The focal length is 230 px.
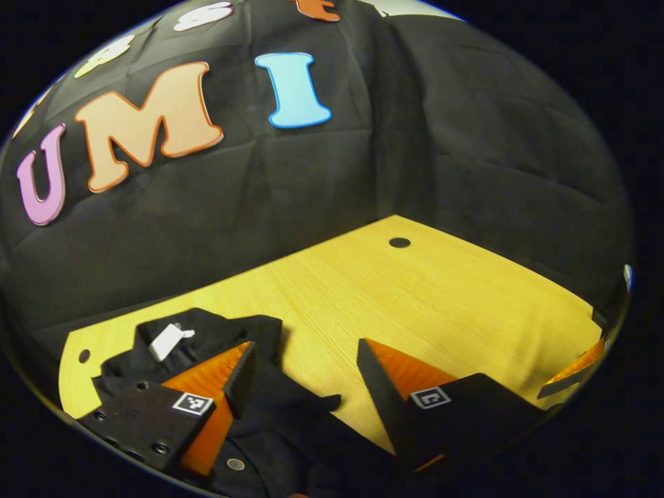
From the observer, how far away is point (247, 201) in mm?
448

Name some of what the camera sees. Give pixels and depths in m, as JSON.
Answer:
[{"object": "black garment", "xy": [207, 339], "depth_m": 0.262}]

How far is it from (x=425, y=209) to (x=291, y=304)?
0.552 meters

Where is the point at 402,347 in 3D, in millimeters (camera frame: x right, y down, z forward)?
(98, 147, 255)

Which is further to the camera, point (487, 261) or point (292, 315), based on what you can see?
point (487, 261)

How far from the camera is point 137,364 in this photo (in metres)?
0.195

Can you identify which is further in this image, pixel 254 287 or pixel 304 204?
pixel 304 204

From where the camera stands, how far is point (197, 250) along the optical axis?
43.1 centimetres

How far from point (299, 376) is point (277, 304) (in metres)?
0.157

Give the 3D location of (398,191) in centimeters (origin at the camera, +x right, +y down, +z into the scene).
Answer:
(19.8, -18.9, 60.9)

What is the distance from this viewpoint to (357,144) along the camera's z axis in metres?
0.500

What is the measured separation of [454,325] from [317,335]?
0.205 m

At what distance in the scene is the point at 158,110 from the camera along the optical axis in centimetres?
26.0

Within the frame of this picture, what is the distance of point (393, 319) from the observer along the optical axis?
30.0 cm

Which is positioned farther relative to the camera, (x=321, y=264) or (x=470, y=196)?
(x=470, y=196)

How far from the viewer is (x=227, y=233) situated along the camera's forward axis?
45.3 cm

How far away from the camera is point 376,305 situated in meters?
0.329

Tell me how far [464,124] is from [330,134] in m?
0.440
